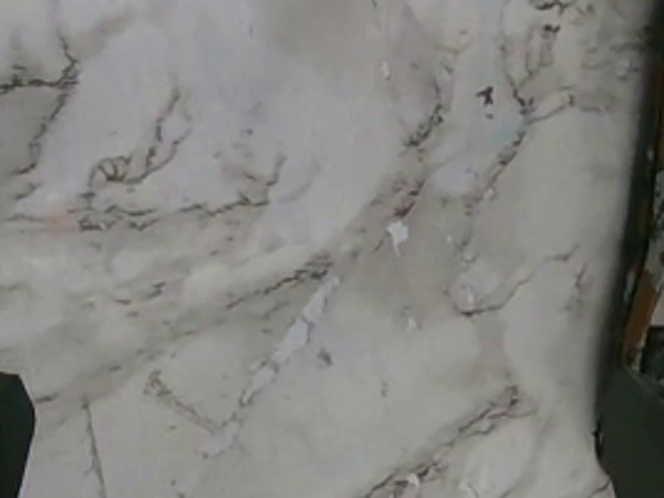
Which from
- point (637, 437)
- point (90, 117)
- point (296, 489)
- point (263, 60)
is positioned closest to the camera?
point (637, 437)

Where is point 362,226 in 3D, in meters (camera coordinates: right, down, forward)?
(0.008, -0.006, 0.252)

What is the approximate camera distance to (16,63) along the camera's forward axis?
0.19m

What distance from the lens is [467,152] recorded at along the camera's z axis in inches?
10.62

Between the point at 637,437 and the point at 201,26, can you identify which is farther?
the point at 201,26

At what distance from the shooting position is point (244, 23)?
0.713 ft

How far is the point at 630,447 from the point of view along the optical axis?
0.14 metres

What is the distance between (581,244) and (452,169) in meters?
0.07

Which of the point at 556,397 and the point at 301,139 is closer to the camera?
the point at 301,139

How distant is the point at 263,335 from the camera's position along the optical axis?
0.786ft

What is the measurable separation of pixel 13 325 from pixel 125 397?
3.2 cm

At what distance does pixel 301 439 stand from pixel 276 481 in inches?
0.50

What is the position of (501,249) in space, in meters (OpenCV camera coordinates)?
(0.051, 0.000, 0.288)

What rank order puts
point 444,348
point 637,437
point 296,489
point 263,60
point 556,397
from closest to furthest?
point 637,437
point 263,60
point 296,489
point 444,348
point 556,397

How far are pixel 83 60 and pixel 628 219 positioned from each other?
0.654 feet

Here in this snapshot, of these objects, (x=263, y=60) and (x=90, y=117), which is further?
(x=263, y=60)

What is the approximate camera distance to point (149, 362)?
0.22 metres

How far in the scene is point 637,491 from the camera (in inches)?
5.17

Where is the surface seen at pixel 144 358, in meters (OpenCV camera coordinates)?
(-0.042, 0.025, 0.220)

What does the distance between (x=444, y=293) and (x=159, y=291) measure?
92mm

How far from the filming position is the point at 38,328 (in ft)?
0.67

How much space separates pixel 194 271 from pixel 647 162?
6.60 inches

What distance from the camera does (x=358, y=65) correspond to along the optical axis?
0.24m
